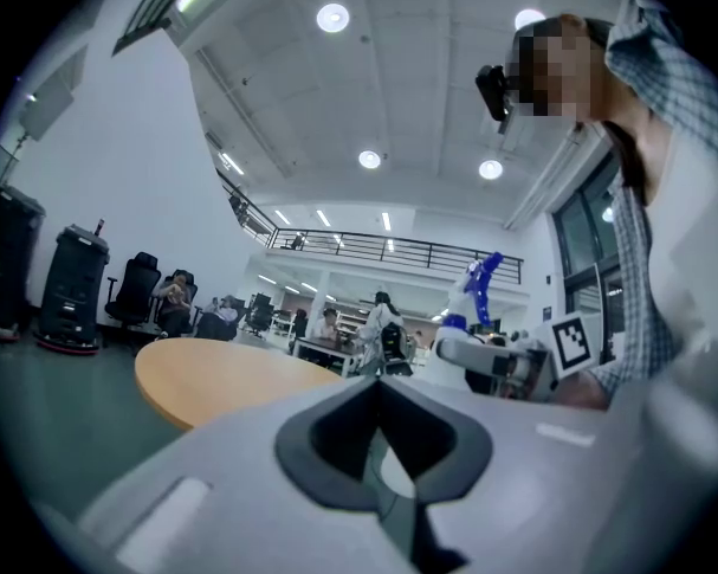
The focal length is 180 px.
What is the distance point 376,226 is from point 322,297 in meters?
3.853

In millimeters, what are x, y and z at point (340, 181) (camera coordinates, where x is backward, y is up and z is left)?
(-4835, 3123, 579)

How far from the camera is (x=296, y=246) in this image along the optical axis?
5.178 meters

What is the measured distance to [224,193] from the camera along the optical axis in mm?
2206

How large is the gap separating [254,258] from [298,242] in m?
1.373

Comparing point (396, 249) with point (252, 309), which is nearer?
point (396, 249)

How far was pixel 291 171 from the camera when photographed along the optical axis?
5.147 m

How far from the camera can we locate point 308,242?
17.577ft

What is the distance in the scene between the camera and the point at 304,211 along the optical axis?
6564mm

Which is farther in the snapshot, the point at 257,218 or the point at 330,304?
the point at 330,304

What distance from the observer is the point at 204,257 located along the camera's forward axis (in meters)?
2.148

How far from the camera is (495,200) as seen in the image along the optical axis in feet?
12.314

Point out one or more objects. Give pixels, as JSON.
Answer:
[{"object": "bottle", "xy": [472, 302]}]

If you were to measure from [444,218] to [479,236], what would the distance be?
3.383ft

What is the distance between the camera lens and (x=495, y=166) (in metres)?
2.507

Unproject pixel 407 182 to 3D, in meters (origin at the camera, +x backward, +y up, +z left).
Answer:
(-4.359, 2.852, -1.301)

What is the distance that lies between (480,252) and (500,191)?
6.812ft

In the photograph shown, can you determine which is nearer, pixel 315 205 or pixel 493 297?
pixel 493 297
